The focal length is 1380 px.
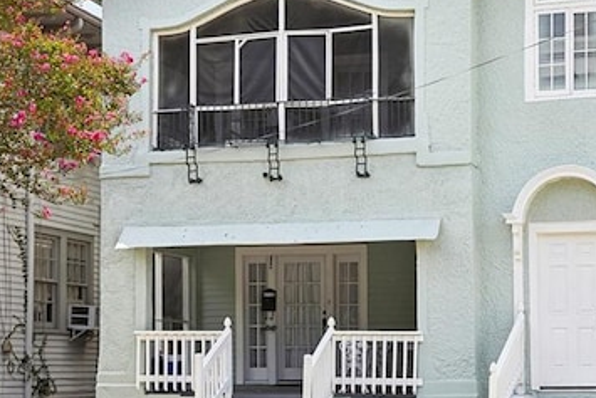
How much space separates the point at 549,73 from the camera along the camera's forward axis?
17444 mm

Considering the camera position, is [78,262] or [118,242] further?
[78,262]

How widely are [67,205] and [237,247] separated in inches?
146

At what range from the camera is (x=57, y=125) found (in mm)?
13353

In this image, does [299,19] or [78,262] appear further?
[78,262]

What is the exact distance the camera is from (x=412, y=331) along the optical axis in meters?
19.2

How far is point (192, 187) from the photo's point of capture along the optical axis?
1872 cm

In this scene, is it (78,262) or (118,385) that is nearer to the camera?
(118,385)

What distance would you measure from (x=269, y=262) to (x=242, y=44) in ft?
13.0

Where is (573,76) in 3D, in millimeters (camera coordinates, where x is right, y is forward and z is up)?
(3479, 17318, 1550)

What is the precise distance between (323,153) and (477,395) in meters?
3.69

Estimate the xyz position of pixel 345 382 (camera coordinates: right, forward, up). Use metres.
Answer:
(0.60, 17.65, -2.33)

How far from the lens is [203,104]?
18821mm

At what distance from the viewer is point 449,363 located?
17.2 m

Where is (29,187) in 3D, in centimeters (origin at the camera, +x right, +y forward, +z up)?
(-266, 1393, 12)

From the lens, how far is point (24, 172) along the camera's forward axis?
13556mm

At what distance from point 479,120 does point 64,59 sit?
20.3 feet

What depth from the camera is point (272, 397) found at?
18.2 m

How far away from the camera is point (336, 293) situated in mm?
21144

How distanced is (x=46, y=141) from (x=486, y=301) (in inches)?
257

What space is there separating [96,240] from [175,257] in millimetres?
4479
